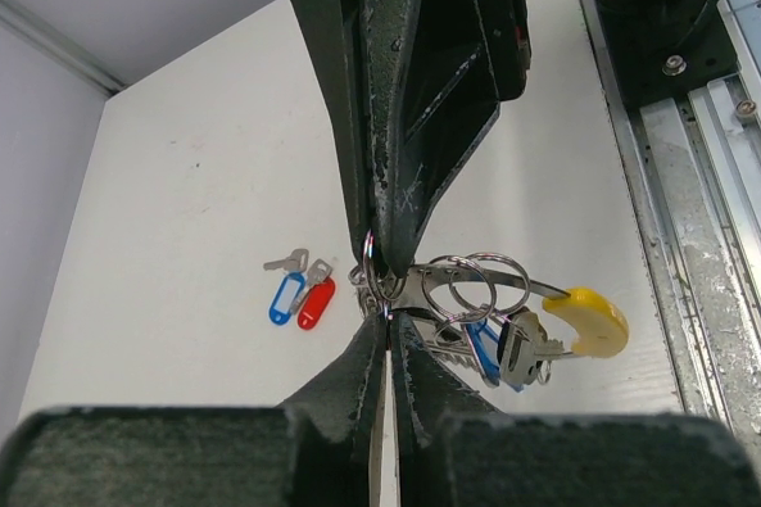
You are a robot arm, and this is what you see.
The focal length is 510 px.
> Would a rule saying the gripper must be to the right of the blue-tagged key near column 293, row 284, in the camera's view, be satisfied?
Yes.
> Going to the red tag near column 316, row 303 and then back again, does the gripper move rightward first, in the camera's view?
No.
